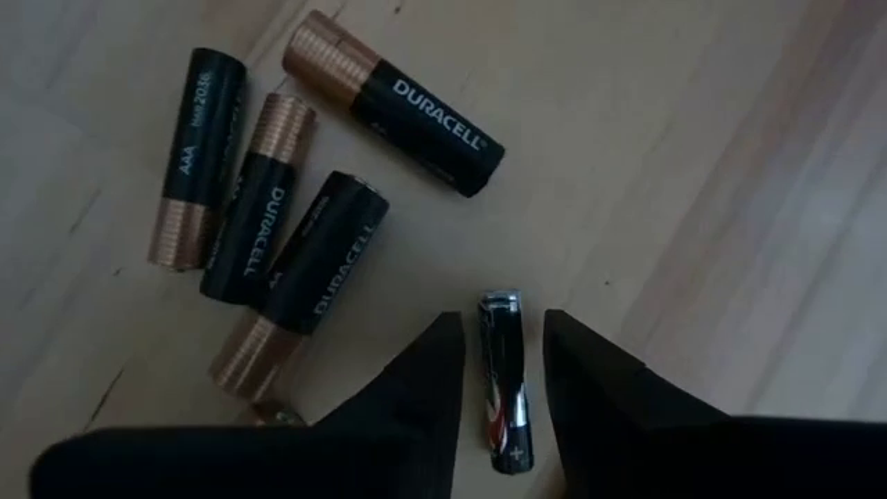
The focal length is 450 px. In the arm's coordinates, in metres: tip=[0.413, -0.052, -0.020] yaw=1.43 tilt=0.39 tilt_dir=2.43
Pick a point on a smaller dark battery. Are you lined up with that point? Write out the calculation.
Smaller dark battery: pixel (502, 345)
Where the gripper would land: (489, 329)
Gap right in the picture ≈ 0.001 m
Gap up in the picture ≈ -0.003 m
Picture right, in the arm's axes = (cos(yaw), sin(yaw)) = (cos(1.43), sin(1.43)) = (0.140, 0.990)
Picture up, in the arm's axes = (-sin(yaw), cos(yaw)) = (-0.990, 0.140)
Move = gap right × picture right + gap up × picture up = 0.001 × (0.140, 0.990) + (-0.003) × (-0.990, 0.140) = (0.003, 0.001) m
Goal = tip + move = (0.413, -0.052) + (0.003, 0.001) = (0.416, -0.051) m
Distance to move = √(0.003² + 0.001²) = 0.003 m
Lined up (within 0.02 m)? 0.003 < 0.02, so yes
